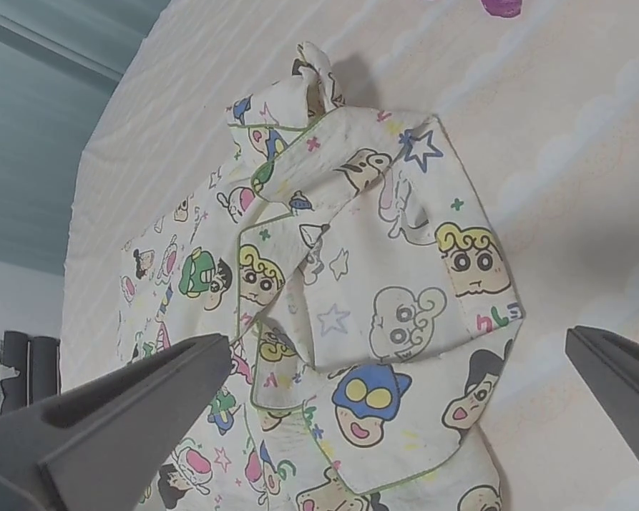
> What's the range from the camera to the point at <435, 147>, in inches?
8.3in
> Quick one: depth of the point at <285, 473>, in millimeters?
224mm
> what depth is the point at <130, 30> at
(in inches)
49.8in
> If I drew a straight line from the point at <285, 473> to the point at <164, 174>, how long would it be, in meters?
0.469m
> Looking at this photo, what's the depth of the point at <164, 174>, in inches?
21.9in
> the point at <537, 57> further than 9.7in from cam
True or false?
false
